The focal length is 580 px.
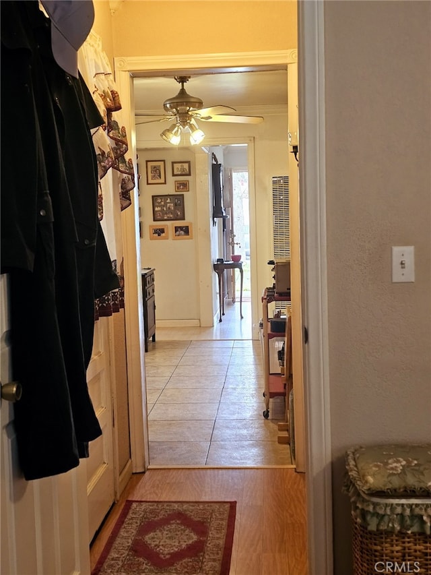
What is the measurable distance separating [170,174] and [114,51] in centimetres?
456

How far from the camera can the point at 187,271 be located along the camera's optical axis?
7613mm

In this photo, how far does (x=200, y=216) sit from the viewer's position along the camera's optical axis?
7.43m

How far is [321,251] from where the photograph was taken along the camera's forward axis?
1.71 m

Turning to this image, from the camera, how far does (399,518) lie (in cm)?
145

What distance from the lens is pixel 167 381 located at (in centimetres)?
498

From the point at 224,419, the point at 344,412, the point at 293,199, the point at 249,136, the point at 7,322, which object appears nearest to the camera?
the point at 7,322

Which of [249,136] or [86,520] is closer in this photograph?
[86,520]

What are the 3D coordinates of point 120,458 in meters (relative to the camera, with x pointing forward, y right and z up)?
(2.91, -0.48, -0.86)

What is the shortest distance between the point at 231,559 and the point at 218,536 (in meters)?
0.17

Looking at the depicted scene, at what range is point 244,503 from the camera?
8.98ft

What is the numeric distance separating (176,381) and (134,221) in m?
2.22

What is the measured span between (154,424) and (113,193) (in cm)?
195

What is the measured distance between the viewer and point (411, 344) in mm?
1724

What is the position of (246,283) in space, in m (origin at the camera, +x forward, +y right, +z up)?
(11.09, 0.60, 0.08)

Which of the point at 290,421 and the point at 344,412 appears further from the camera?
the point at 290,421

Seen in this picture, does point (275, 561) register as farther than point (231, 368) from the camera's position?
No

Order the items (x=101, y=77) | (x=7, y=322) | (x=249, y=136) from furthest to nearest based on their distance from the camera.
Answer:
(x=249, y=136), (x=101, y=77), (x=7, y=322)

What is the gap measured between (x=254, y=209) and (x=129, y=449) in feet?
12.8

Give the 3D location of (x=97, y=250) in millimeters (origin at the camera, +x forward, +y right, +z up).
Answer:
(1877, -383, 121)

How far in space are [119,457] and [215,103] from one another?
4.30 metres

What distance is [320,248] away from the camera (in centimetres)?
170

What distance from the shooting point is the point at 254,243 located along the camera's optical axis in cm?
649
